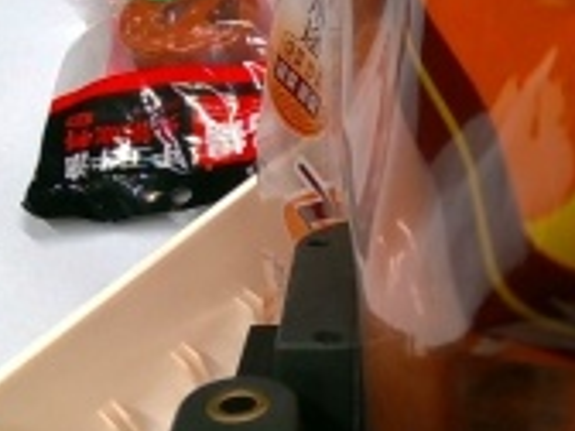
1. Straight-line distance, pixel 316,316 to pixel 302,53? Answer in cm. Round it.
6 centimeters.
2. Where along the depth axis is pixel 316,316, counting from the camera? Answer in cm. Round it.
9 centimeters.
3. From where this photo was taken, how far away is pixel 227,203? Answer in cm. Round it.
21 centimeters.
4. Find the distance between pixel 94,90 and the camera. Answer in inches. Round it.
12 inches.
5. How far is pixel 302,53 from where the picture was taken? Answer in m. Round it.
0.13 meters.
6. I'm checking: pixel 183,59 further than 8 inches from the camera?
Yep.
